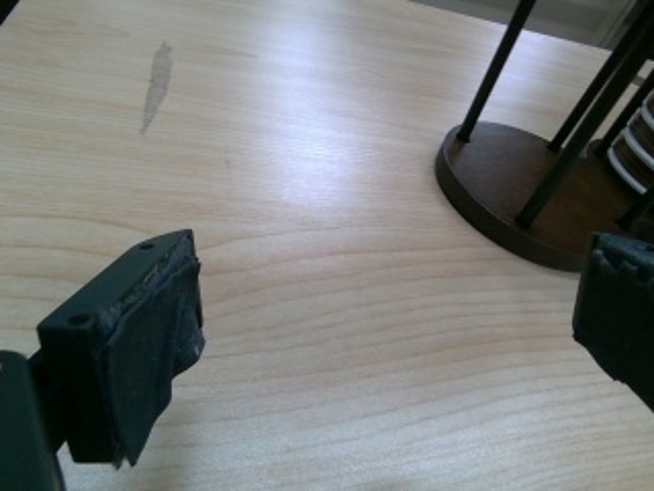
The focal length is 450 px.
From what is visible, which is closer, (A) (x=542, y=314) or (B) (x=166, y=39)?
(A) (x=542, y=314)

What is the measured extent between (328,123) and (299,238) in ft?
0.301

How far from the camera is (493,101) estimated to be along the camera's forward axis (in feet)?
1.056

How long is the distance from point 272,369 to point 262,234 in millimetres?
56

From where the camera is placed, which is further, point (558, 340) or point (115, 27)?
point (115, 27)

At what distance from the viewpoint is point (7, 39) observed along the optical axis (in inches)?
8.56

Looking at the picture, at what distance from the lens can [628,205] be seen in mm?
236

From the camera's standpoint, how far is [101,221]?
15.4 centimetres

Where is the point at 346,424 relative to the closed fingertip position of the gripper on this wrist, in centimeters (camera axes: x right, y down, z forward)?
(-0.8, 4.3, 1.2)

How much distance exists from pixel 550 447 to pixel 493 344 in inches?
1.46

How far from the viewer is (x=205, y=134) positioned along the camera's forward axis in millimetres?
205

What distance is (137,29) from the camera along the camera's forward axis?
0.259m

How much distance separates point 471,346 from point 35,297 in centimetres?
13.9

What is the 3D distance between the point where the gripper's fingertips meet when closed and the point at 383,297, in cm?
5.0

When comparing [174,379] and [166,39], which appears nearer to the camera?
[174,379]

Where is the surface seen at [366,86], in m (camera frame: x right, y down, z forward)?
(0.026, -0.101, 0.283)

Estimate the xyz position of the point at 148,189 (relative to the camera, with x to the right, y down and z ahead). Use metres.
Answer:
(-0.068, -0.021, 0.171)

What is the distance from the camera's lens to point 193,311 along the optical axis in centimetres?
9.1

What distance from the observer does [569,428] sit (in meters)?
0.141

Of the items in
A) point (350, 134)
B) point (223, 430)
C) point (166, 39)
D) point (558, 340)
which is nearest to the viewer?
point (223, 430)

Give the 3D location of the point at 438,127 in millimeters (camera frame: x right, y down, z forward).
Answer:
(68, -72, 269)

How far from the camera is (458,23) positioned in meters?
0.441

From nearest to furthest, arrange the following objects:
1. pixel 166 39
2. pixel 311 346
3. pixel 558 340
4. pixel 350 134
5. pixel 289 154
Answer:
pixel 311 346 < pixel 558 340 < pixel 289 154 < pixel 350 134 < pixel 166 39

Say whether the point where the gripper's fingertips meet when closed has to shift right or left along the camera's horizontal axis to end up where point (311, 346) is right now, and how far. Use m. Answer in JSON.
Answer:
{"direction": "left", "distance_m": 0.019}

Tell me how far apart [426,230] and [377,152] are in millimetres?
57

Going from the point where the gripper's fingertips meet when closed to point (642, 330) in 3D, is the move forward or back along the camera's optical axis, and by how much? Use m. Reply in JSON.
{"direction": "back", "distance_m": 0.036}

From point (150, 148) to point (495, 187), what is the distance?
0.521ft
